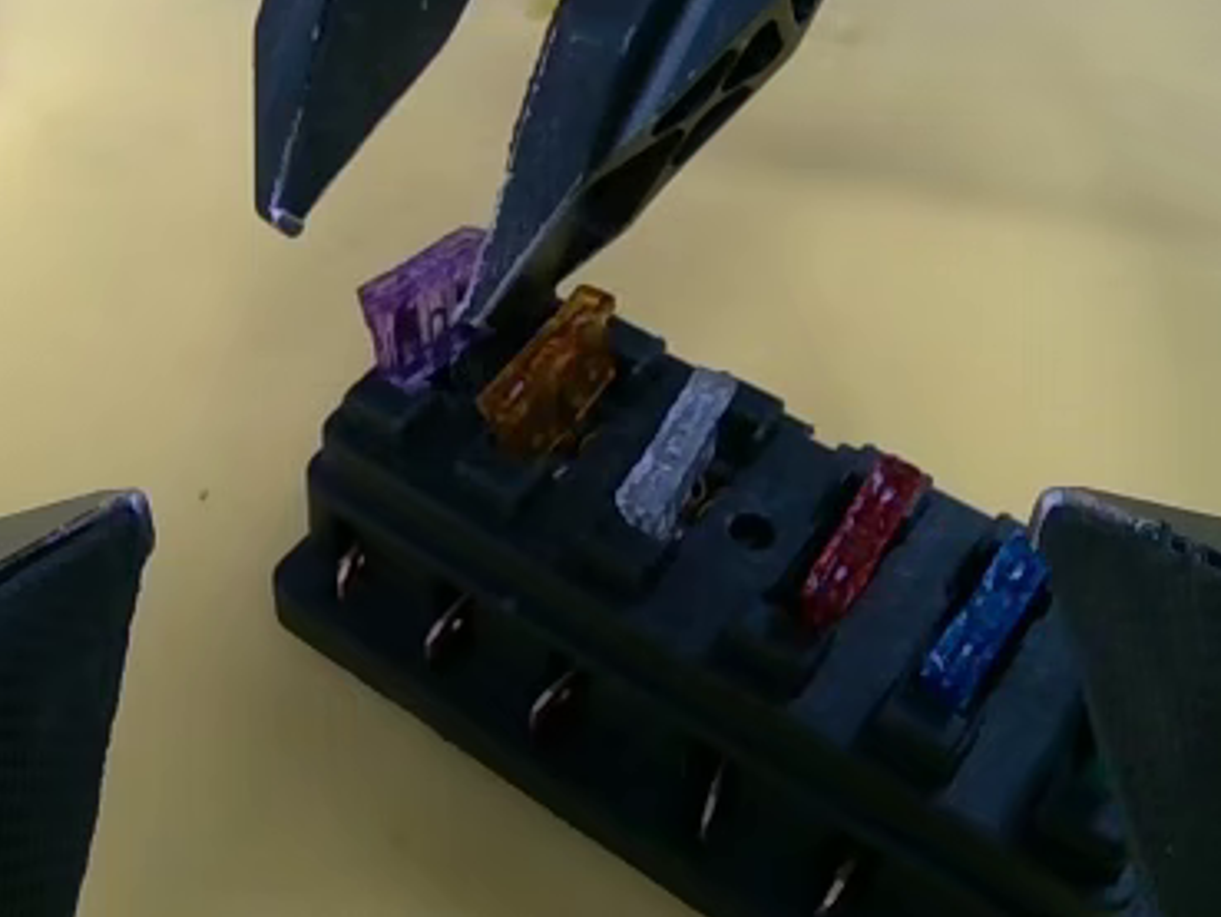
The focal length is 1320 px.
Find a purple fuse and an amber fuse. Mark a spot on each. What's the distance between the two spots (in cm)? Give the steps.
Purple fuse: pixel (418, 309), depth ≈ 14.0 cm
Amber fuse: pixel (547, 369), depth ≈ 13.2 cm
Offset across the image ≈ 1.5 cm
Depth offset = 14.0 - 13.2 = 0.8 cm
Total distance = √(offset across the image² + depth offset²) = √(1.5² + 0.8²) = 1.7 cm
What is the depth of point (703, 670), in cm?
12.2
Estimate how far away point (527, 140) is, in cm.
12.0
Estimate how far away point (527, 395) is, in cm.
13.2
